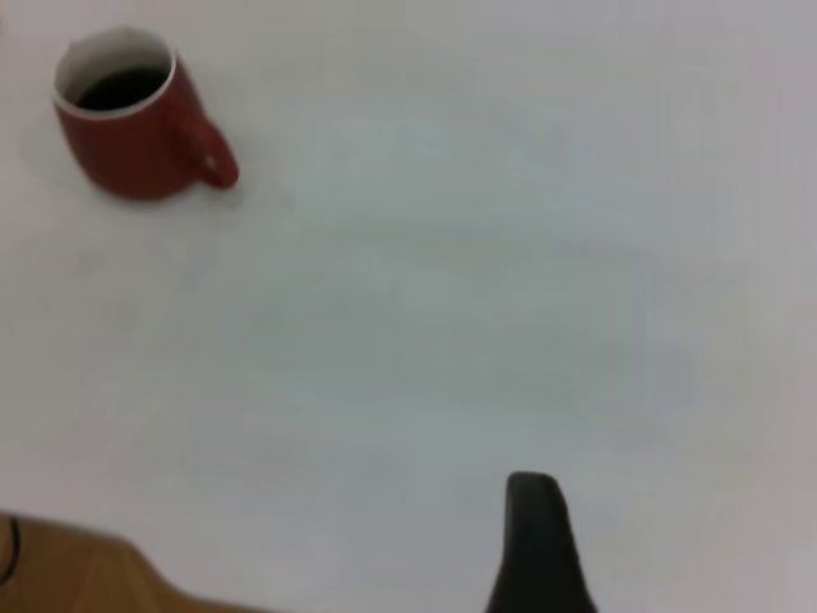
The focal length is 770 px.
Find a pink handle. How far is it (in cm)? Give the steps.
Location: (217, 166)
Edges: (188, 115), (228, 186)
Apparent size = sqrt((228 - 188)^2 + (186 - 115)^2) = 81 px
Physical size ≈ 5.6 cm
Depth = focal length * physical size / apparent size = 770 * 5.6 / 81 = 53.2 cm
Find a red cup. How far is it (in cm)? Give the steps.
Location: (143, 150)
Edges: (76, 156), (195, 90)
Apparent size = sqrt((195 - 76)^2 + (156 - 90)^2) = 136 px
Physical size ≈ 9.2 cm
Depth = focal length * physical size / apparent size = 770 * 9.2 / 136 = 52.1 cm
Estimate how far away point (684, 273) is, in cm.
55.5
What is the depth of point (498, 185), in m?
0.59
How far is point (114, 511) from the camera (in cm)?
47.0
